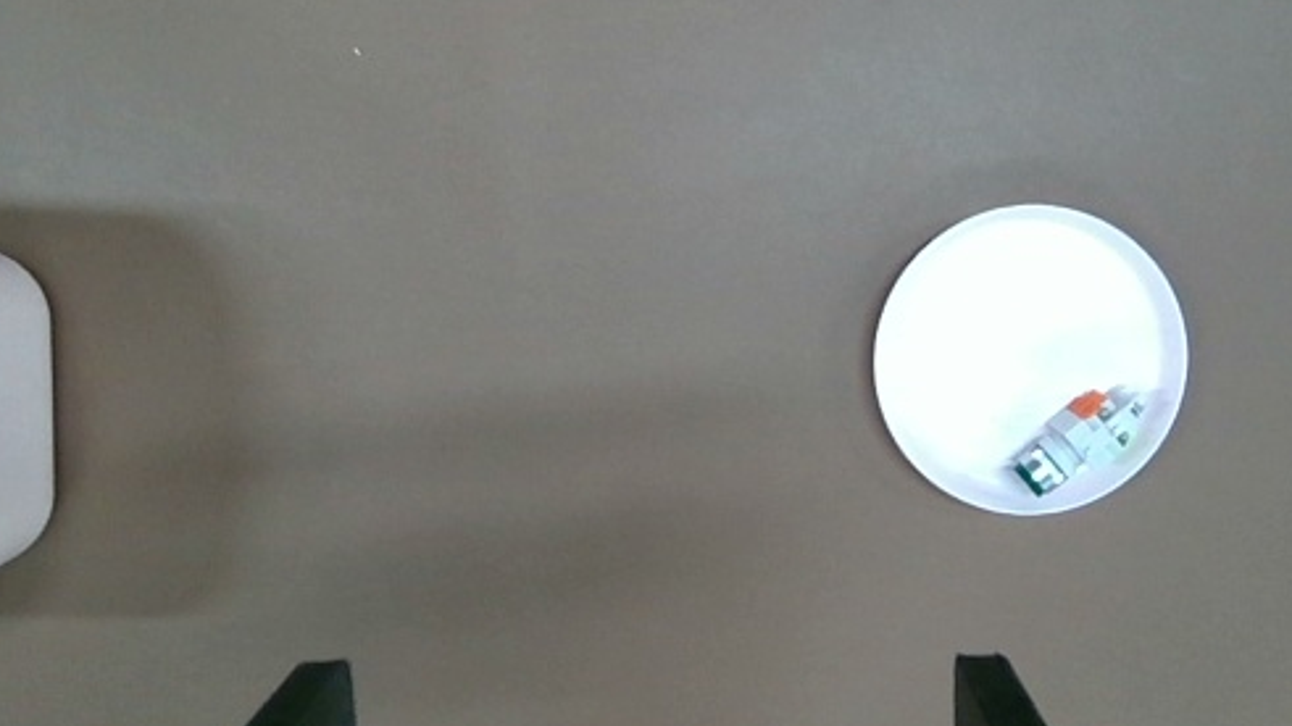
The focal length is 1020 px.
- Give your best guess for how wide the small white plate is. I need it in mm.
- About 186 millimeters
